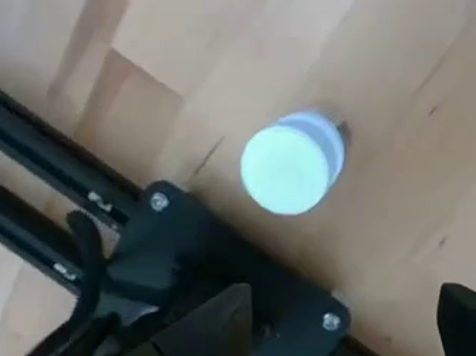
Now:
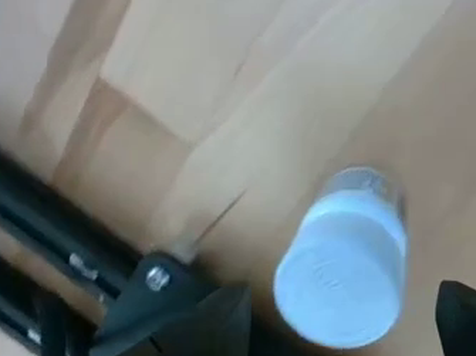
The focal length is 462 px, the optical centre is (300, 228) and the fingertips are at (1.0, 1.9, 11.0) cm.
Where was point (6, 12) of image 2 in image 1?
[36, 1]
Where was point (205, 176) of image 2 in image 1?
[194, 125]
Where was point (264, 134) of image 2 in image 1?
[237, 88]
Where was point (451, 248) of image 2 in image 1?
[386, 165]
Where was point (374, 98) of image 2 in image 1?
[316, 56]
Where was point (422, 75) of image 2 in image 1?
[350, 35]
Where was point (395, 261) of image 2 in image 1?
[331, 154]
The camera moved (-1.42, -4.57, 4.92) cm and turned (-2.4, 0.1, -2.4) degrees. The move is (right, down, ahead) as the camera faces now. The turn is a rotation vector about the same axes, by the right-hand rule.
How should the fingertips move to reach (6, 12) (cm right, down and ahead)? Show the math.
In image 1: (36, 1)
Lens distortion: small
With the camera's turn undone = (36, 1) rotated by (2.4, -0.1, 2.4) degrees = (39, -35)
Shift in y = -35 - 12 = -47 px
Pixels from centre = -35 - 228 = -263 px
Depth = (focal length × move down - pixels from centre × move ahead) / shift = (462 × (-4.57) - (-263) × 4.92) / (-47) = (-2111.34 - (-1293.96)) / (-47) = -817.38 / (-47) = 17.4 cm
Right of the camera ≈ -11.3 cm
Down from the camera ≈ -8.3 cm
Offset = (right, down, depth) - fingertips = (-11.3, -8.3, 17.4) - (1.0, 1.9, 11.0) = (-12.3, -10.2, 6.4) cm
Between the fingers? no
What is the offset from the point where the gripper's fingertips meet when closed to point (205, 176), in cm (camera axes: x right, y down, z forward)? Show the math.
In image 1: (194, 125)
Lens distortion: small
With the camera's turn undone = (194, 125) rotated by (2.4, -0.1, 2.4) degrees = (197, 100)
Shift in y = 100 - 176 = -76 px
Pixels from centre = 100 - 228 = -128 px
Depth = (focal length × move down - pixels from centre × move ahead) / shift = (462 × (-4.57) - (-128) × 4.92) / (-76) = (-2111.34 - (-629.76)) / (-76) = -1481.58 / (-76) = 19.5 cm
Right of the camera = (x - centre x) × depth / focal length = (205 - 300) × 19.5 / 462 = -4.0 cm
Down from the camera = (y - centre y) × depth / focal length = (176 - 228) × 19.5 / 462 = -2.2 cm
Offset = (right, down, depth) - fingertips = (-4.0, -2.2, 19.5) - (1.0, 1.9, 11.0) = (-5.0, -4.1, 8.5) cm
Between the fingers? no
